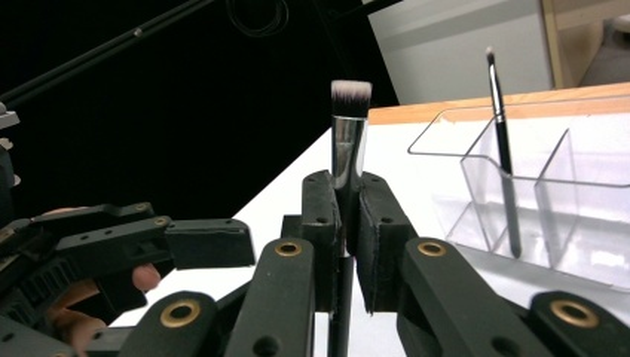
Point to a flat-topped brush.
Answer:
(349,127)

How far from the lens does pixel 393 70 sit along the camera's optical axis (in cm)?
166.8

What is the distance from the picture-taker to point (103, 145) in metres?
1.059

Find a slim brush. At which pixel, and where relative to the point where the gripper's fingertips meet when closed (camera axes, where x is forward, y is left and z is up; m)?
(501, 140), offset (0.116, -0.124, 0.033)

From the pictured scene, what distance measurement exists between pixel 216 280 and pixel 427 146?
305 millimetres

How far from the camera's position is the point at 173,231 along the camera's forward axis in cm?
15.1

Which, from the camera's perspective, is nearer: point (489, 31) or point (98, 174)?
point (98, 174)

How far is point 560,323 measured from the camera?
5.1cm

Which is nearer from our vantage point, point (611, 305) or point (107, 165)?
point (611, 305)

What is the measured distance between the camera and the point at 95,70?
102.6 cm

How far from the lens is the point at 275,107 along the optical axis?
4.873 feet

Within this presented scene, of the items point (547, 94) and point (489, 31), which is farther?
point (489, 31)

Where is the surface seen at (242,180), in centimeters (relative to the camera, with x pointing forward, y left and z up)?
(141.5, 31.1, -1.1)

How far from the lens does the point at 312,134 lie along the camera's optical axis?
163.0cm

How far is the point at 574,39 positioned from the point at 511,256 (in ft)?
4.943

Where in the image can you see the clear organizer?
[565, 201]

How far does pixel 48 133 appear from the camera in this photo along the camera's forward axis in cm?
96.7

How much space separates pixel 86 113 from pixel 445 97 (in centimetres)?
148.6

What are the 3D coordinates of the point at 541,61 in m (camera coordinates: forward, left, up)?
(1.243, -0.882, 0.451)

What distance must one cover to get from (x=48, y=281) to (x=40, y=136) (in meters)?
1.082
